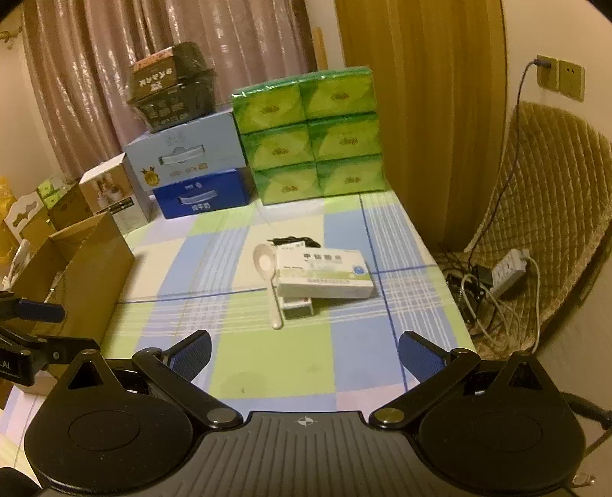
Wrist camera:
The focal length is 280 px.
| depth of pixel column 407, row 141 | 71.7 cm. |
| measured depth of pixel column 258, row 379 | 30.9 cm. |
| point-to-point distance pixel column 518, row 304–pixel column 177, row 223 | 92.5 cm. |
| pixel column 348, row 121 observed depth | 47.4 cm. |
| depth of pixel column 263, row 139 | 51.0 cm. |
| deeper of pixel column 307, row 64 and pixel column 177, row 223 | Pixel column 307, row 64. |
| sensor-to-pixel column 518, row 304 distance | 63.4 cm. |
